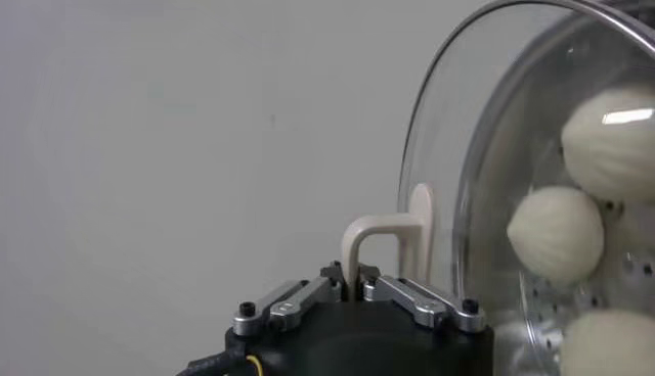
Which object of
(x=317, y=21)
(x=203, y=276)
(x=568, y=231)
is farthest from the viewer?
(x=203, y=276)

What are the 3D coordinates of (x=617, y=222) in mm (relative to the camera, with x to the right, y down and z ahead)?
(207, 22, 239)

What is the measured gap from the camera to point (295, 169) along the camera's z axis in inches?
20.45

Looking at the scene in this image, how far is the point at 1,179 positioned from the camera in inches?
21.41

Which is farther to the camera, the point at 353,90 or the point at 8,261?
the point at 8,261

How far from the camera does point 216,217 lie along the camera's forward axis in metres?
0.530

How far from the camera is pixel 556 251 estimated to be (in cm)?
25.3

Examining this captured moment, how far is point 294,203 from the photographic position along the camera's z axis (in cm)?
52.3

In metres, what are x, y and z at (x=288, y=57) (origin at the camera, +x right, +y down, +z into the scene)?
(-0.064, -0.201, 0.505)

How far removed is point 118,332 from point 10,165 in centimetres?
32.4

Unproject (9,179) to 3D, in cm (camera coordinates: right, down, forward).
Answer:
(-52.3, -1.9, 54.3)

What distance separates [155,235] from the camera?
0.536 m

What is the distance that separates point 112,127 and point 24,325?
0.362 m

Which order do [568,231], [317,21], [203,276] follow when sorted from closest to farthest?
[568,231]
[317,21]
[203,276]

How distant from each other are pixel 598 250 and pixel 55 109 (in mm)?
723

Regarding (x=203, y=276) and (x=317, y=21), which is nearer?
(x=317, y=21)

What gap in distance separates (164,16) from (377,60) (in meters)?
0.335

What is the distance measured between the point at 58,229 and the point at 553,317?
2.259 feet

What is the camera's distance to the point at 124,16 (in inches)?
20.39

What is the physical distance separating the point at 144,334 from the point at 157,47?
0.461 metres

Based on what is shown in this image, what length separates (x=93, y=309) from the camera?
548 millimetres

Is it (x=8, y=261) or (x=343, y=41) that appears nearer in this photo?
(x=343, y=41)

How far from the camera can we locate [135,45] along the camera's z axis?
51.9 centimetres
